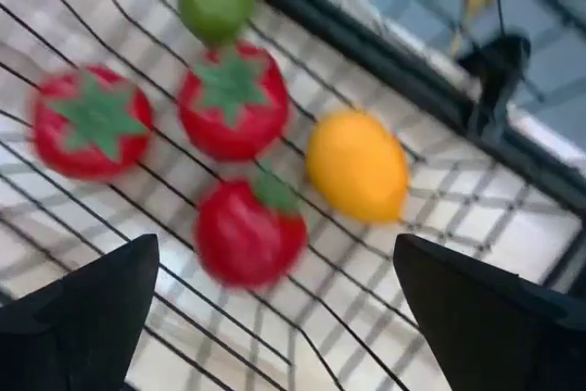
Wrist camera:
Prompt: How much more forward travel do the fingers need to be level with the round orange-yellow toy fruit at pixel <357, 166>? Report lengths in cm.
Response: 10

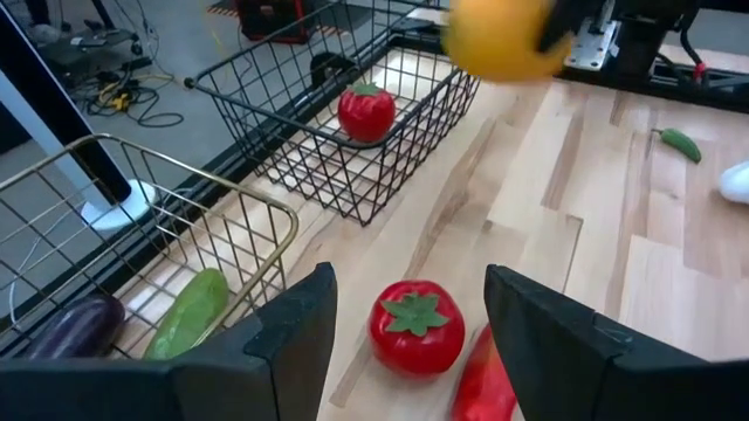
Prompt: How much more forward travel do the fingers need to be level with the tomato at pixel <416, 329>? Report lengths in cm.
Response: 11

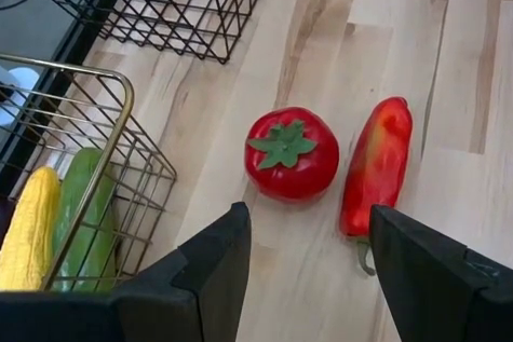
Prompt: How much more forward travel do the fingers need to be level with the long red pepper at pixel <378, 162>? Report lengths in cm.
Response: 13

